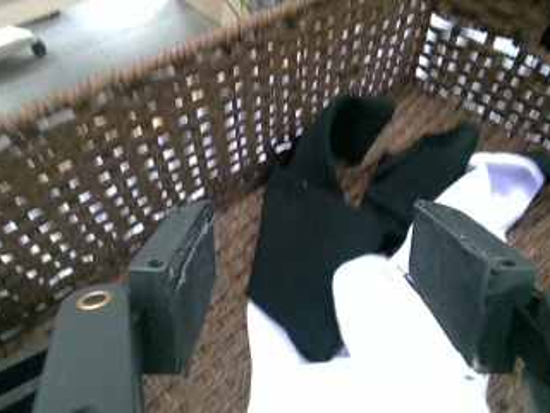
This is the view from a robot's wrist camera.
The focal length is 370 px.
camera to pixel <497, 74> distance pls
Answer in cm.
28.5

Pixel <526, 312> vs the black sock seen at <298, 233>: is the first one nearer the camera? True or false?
True.

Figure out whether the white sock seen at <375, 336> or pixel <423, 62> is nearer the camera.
white sock seen at <375, 336>

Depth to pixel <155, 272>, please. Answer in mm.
69

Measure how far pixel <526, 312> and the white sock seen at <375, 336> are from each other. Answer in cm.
11.6

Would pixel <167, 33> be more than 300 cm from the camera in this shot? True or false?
False.

